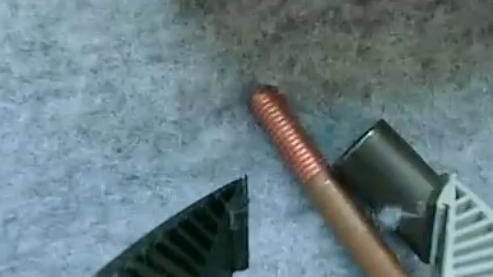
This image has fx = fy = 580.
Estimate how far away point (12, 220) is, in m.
0.151
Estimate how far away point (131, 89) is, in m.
0.151
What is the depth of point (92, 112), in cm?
15.1
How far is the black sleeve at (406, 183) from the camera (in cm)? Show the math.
Actual size ≈ 1.6 cm
Edge pixels: (380, 212), (426, 162)
Apparent size = √((426 - 380)² + (212 - 162)²) = 68 px
Distance = focal length · actual size / apparent size = 580 · 1.6 / 68 = 13.6 cm
